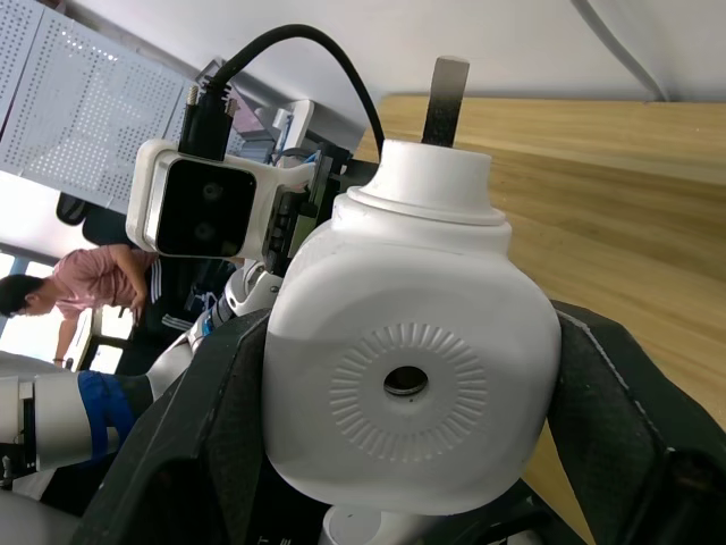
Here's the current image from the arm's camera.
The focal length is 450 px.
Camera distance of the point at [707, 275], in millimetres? 273 millimetres
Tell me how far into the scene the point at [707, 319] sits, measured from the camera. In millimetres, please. 267 millimetres
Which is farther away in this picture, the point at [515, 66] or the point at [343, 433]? the point at [515, 66]
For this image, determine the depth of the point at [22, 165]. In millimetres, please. 1198 millimetres
